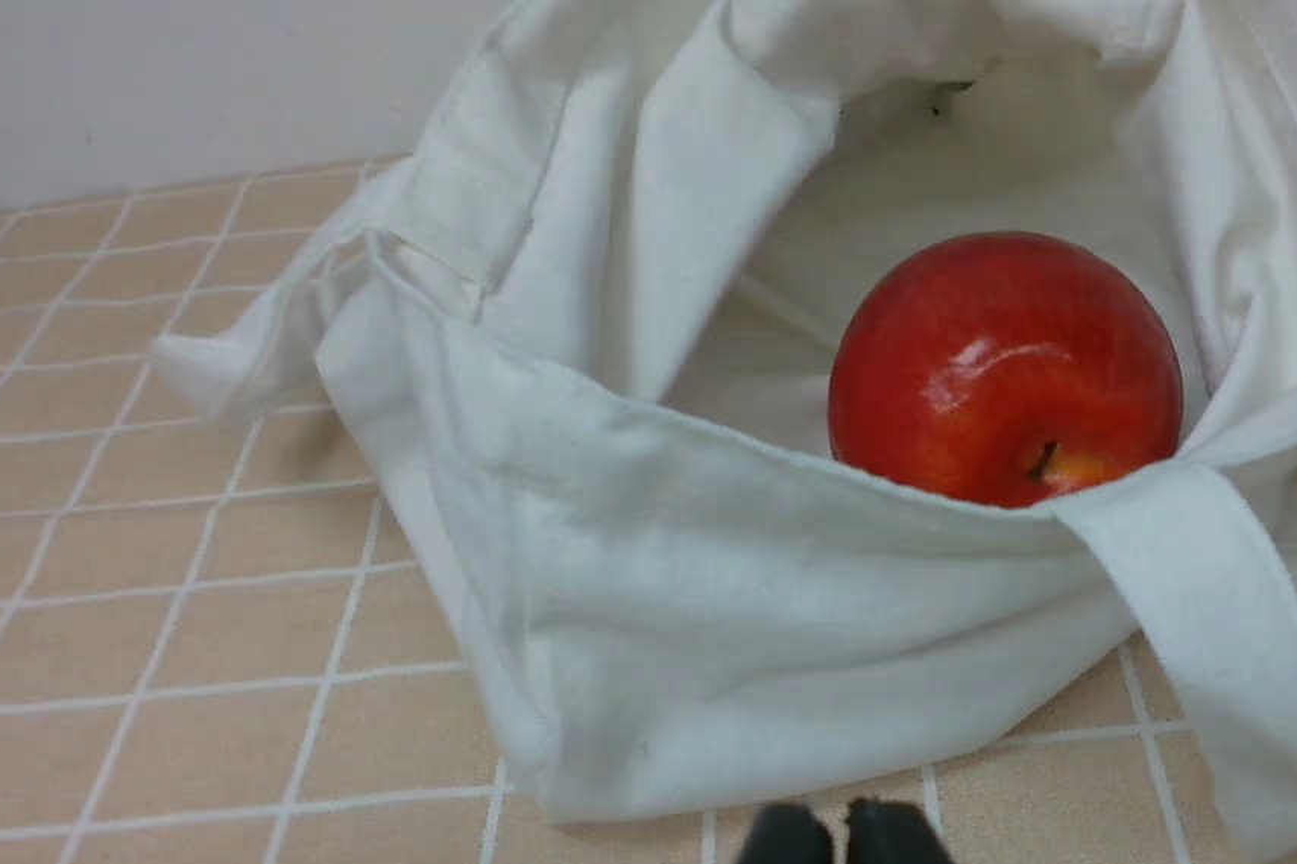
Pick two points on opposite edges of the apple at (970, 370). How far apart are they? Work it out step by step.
True size ≈ 7.5 cm
Endpoints: (833, 370), (1177, 370)
Size in pixels = 1177 − 833 = 344 px
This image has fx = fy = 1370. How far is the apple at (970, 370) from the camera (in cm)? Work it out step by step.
Depth = focal length × true size / size in pixels = 1370 × 7.5 / 344 = 29.9 cm
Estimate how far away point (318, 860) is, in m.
0.286
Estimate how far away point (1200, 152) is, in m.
0.301
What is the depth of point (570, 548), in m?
0.229
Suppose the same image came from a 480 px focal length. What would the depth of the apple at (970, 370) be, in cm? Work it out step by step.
Depth = focal length × true size / size in pixels = 480 × 7.5 / 344 = 10.5 cm
